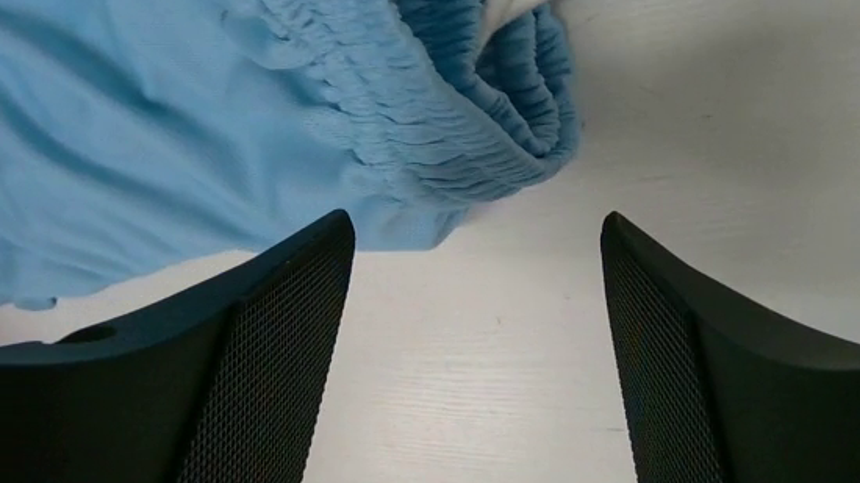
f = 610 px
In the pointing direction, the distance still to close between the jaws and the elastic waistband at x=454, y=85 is 4 cm.
